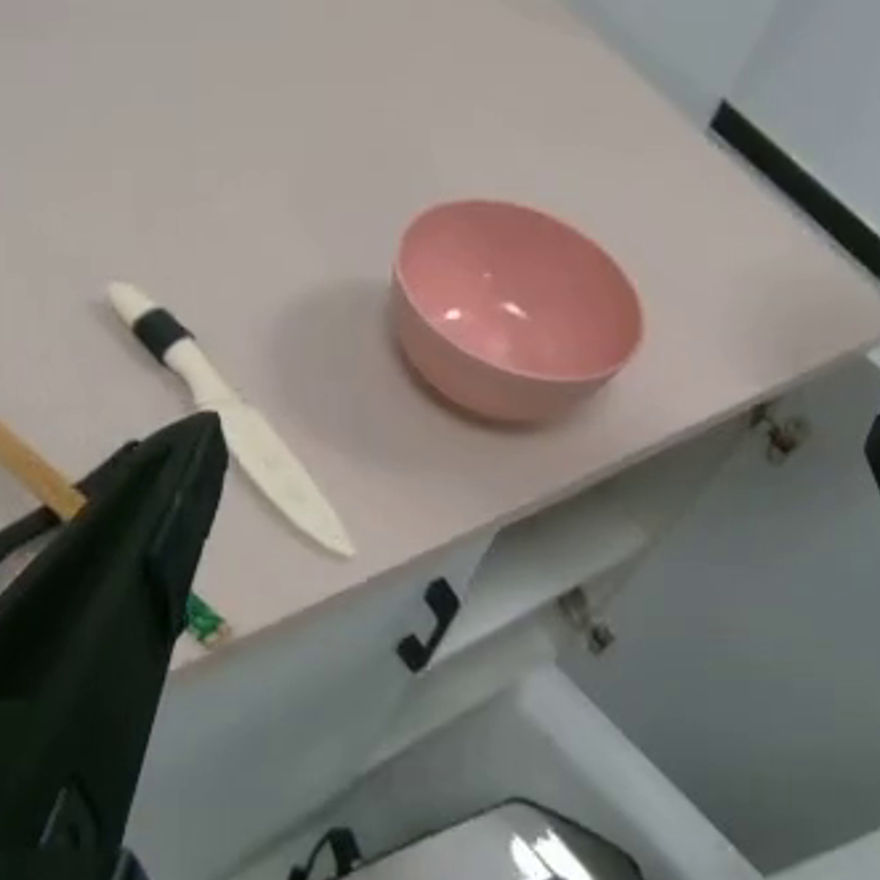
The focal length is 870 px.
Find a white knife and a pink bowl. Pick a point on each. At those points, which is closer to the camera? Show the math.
White knife: at (261, 453), depth: about 44.3 cm
Pink bowl: at (514, 296), depth: about 55.4 cm
Depths: 44.3 < 55.4
Answer: white knife
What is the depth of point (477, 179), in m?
0.664
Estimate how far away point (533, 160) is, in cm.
70.6
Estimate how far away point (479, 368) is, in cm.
44.1
